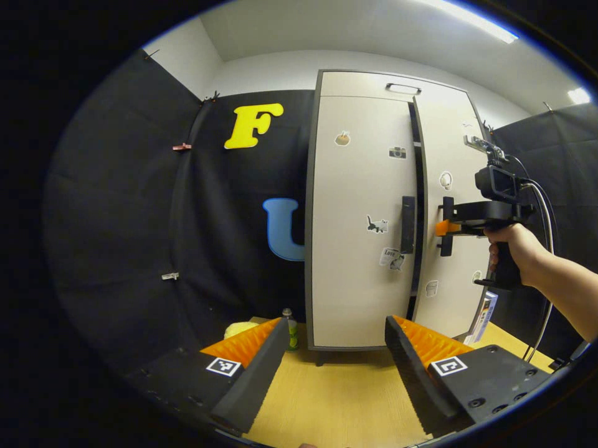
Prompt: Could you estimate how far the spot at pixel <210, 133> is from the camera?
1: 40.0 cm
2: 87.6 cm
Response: 2

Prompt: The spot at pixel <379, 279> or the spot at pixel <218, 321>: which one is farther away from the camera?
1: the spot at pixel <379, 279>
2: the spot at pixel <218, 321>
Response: 2

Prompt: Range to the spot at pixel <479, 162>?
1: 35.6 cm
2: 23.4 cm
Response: 1

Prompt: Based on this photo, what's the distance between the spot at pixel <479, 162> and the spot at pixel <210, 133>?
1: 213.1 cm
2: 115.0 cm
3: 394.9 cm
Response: 2

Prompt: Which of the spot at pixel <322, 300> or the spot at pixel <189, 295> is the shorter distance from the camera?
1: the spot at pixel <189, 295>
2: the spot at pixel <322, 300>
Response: 2

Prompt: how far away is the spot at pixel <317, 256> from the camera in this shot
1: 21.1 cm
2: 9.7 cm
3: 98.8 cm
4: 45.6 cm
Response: 4

